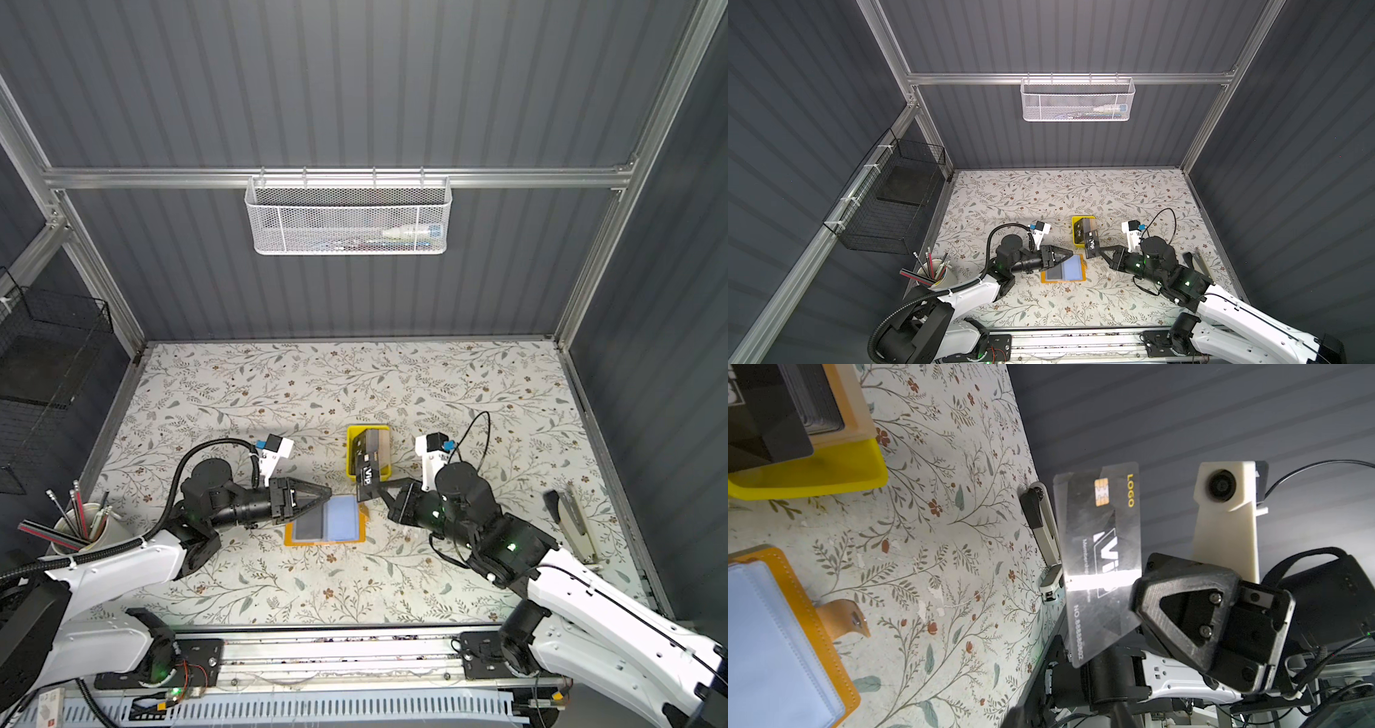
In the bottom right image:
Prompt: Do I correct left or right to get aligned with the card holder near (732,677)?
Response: Left

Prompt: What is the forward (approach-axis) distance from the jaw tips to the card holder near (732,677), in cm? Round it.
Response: 4 cm

